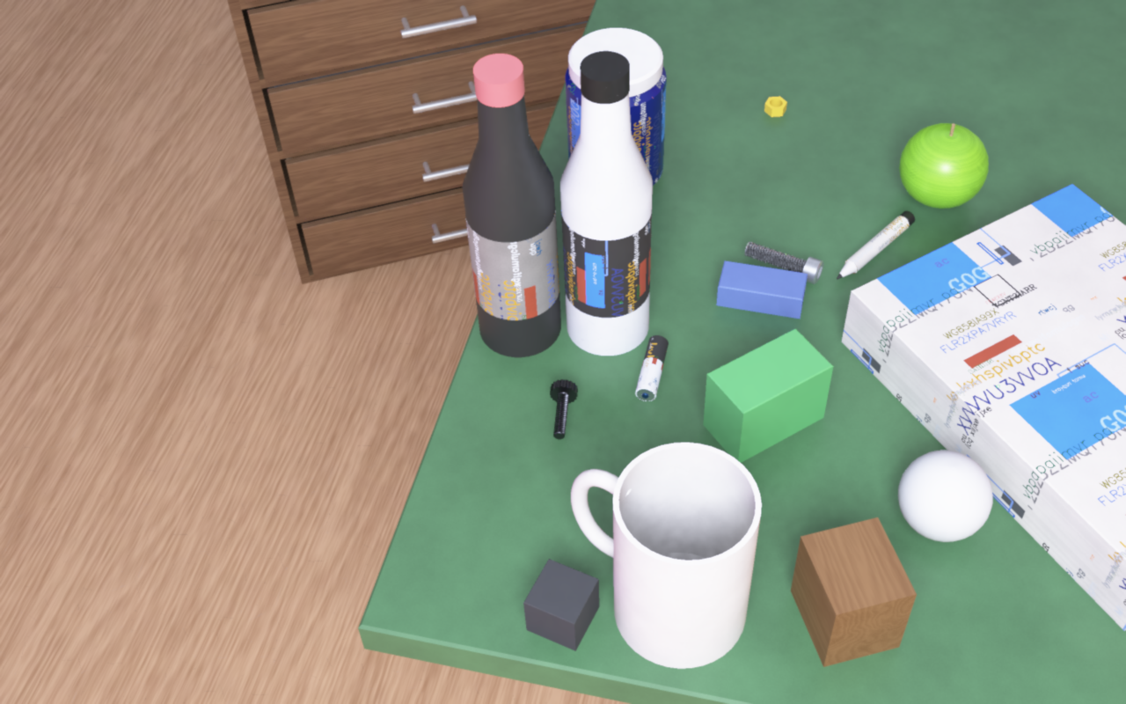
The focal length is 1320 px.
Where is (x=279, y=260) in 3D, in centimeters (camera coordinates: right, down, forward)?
(-45.5, -14.7, 212.1)

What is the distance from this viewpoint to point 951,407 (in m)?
0.856

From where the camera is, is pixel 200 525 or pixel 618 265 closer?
pixel 618 265

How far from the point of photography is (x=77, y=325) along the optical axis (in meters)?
2.043

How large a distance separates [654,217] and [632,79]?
0.119 metres

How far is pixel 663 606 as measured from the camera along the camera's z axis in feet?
2.411

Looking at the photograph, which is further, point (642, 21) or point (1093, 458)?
point (642, 21)

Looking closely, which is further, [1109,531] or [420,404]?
[420,404]

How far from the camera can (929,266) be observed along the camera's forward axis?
918 mm

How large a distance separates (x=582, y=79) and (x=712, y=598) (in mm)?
313

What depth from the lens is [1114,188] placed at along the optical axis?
1.042 m

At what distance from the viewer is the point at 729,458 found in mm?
743

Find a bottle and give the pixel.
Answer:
(606, 216)

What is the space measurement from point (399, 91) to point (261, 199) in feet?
1.538

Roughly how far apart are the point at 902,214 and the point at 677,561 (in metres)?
0.432

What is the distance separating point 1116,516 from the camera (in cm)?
78.0

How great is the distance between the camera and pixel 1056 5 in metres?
1.202

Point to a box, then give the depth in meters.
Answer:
(762, 289), 0.954 meters

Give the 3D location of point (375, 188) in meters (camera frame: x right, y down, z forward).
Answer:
(-0.280, -0.243, 1.971)
